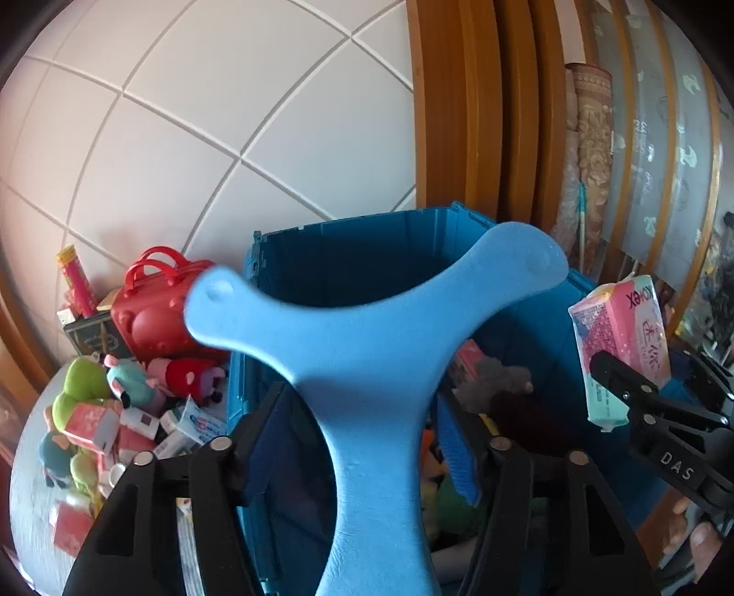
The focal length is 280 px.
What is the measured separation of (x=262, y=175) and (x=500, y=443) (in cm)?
71.6

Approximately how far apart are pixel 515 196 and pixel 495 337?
452 mm

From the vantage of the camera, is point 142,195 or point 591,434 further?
point 142,195

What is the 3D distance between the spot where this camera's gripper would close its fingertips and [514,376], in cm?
34.9

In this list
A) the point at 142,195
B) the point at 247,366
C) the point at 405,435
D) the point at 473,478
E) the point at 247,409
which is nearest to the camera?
the point at 473,478

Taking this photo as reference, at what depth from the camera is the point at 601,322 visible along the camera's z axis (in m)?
0.119

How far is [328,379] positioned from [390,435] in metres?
0.033

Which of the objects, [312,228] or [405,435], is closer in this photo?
[405,435]

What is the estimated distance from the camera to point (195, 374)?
0.478 meters

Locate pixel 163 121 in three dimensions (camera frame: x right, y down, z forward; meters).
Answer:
(-0.482, -0.465, 0.437)

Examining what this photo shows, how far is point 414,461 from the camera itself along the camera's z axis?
97 mm

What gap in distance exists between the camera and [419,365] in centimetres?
11.0

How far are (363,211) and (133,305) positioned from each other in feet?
2.048

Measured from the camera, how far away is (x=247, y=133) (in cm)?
53.4

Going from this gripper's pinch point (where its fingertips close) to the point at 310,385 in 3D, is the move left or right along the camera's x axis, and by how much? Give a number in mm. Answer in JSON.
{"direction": "left", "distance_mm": 20}

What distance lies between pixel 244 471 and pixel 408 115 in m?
0.796

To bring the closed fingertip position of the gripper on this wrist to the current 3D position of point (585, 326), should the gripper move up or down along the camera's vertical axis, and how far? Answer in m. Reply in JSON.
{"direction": "up", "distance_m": 0.027}

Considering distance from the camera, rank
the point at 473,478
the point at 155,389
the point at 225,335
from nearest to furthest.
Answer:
1. the point at 473,478
2. the point at 225,335
3. the point at 155,389

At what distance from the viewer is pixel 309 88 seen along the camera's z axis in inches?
20.08

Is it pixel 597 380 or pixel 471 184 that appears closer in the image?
pixel 597 380

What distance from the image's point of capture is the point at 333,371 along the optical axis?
0.111 metres

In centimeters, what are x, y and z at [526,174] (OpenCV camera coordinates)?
(45.8, -38.4, 61.7)

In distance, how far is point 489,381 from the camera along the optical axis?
15.48 inches

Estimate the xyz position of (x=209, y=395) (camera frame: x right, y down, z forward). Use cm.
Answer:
(-32.4, 17.6, 52.2)

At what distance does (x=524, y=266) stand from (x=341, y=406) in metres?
0.109

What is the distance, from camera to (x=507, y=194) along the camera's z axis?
66.3 cm

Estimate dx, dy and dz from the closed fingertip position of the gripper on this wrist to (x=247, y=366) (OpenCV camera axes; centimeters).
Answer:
(-8.6, 0.6, 6.9)
